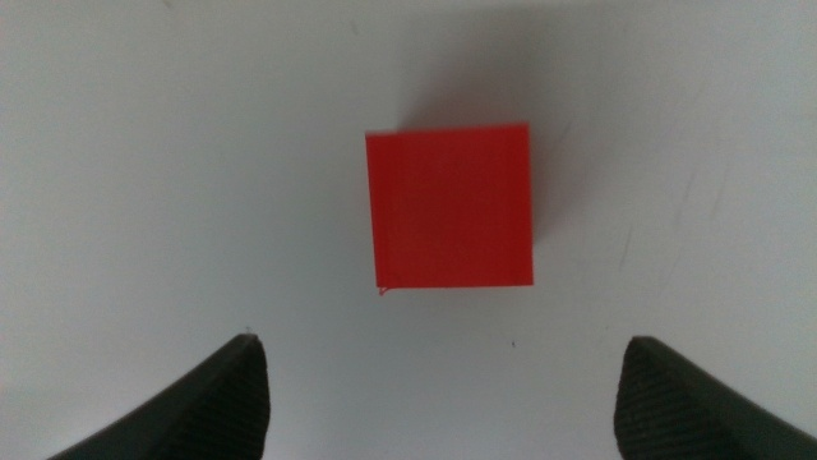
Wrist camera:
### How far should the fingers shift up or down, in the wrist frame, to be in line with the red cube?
Up by 2.8 cm.

